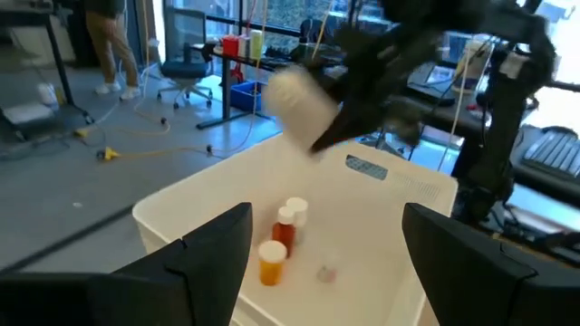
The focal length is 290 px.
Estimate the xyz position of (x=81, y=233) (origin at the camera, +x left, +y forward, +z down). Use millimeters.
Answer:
(1204, 1651, 380)

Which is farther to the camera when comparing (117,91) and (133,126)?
(117,91)

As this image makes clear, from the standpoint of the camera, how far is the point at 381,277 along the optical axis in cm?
54.9

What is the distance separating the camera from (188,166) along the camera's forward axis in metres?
2.42

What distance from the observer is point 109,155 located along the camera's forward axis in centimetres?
236.0

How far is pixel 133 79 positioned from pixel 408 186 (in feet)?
12.62

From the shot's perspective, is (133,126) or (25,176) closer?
(25,176)

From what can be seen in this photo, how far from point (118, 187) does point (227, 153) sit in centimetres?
92.8

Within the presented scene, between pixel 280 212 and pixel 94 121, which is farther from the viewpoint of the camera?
pixel 94 121

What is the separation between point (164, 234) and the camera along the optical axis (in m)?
0.35

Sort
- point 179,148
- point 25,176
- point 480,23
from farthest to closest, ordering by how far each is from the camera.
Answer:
1. point 179,148
2. point 25,176
3. point 480,23

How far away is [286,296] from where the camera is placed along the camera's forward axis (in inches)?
19.21

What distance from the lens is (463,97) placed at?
1.18 m

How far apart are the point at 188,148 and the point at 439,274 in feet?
9.13

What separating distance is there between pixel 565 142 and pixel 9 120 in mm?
3593

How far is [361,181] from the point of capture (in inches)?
21.63

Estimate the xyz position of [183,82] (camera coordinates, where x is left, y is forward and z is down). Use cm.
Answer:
(135.4, 362.1, -103.4)

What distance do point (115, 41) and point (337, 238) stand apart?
11.976ft

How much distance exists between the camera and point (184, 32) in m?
3.79

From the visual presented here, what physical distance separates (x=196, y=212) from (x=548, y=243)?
2.499ft

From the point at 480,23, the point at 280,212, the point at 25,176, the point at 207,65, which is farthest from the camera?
the point at 207,65

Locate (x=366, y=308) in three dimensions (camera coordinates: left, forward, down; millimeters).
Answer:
(-123, 489, 238)

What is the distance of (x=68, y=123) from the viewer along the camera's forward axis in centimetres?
269.3
